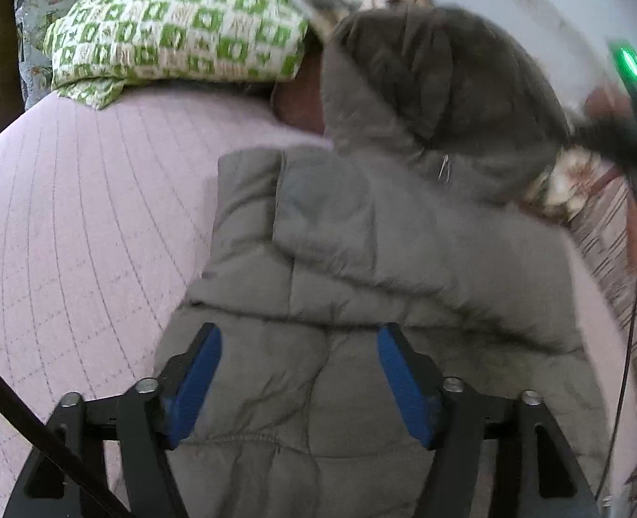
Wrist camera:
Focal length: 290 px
For the spot at pixel (69, 377) and the spot at pixel (488, 293), which is farther from the camera? -> spot at pixel (488, 293)
Tell me the distance between the camera and the spot at pixel (248, 89). Measure in cm. Roughly is fine. -> 45
how far away is the spot at pixel (405, 355) from the spot at pixel (69, 224)
Measure in cm. Roughly is fine. -> 30
Say whether the spot at pixel (405, 355) sits closer to the lens than the spot at pixel (69, 224) does. Reply YES or NO. -> YES.
depth of the spot at pixel (317, 235)
Measure in cm. Roughly is fine. -> 19
Please report the distance between the lens and the spot at pixel (122, 293). Measure in cm. Roughly is fine. -> 18
Straight-line distance, the spot at pixel (122, 293) to the spot at pixel (69, 377) in cm? Roughly is fine. -> 8
